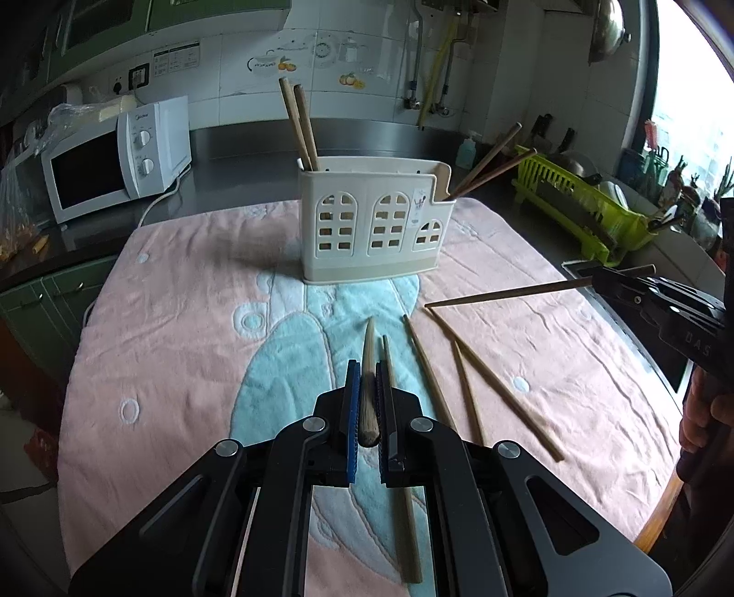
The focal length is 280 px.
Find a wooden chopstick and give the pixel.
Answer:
(367, 372)

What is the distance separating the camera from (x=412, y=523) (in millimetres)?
162

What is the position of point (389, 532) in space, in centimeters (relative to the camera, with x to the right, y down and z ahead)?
(1.5, 17.5, 15.5)

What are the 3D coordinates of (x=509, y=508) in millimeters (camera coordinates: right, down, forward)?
(33, 49, 46)

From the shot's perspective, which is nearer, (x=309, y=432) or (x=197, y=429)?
(x=309, y=432)

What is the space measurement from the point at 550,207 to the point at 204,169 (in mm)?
1044

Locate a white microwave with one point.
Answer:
(115, 159)

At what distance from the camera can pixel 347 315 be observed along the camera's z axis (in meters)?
0.314

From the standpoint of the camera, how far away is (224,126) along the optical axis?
2.480 feet

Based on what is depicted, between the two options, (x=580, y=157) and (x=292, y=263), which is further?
(x=580, y=157)

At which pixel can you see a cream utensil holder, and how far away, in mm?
(375, 226), 315 mm

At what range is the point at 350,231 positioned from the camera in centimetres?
31.2

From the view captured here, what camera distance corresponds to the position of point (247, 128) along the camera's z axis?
79.3 cm

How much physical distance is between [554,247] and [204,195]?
85.8cm

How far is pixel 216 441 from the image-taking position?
0.614 ft

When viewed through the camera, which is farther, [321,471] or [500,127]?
[500,127]

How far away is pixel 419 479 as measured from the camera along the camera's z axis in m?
0.065

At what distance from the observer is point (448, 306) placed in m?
0.345

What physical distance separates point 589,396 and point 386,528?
11.03 inches

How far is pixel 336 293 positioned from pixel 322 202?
112 mm

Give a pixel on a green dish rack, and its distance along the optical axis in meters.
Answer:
(592, 207), 0.535 meters
